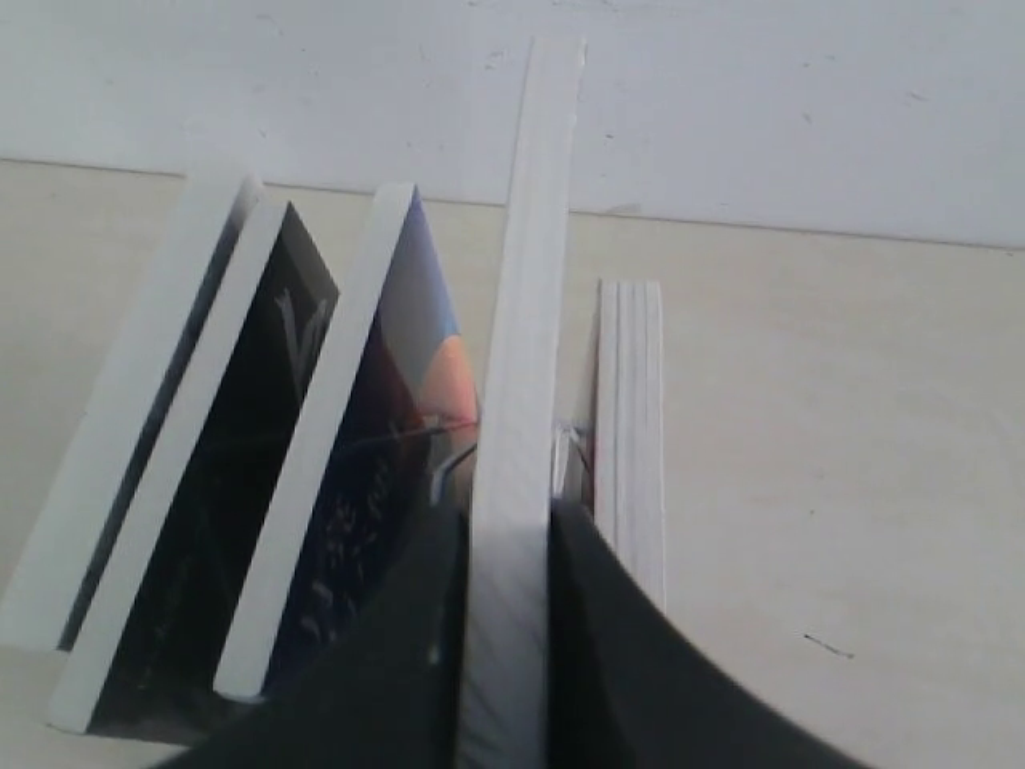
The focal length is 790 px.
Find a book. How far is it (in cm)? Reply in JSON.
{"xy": [52, 585], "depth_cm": 18.2}
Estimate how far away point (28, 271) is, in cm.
49.7
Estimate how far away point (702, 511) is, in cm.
39.9
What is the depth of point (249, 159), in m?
0.497
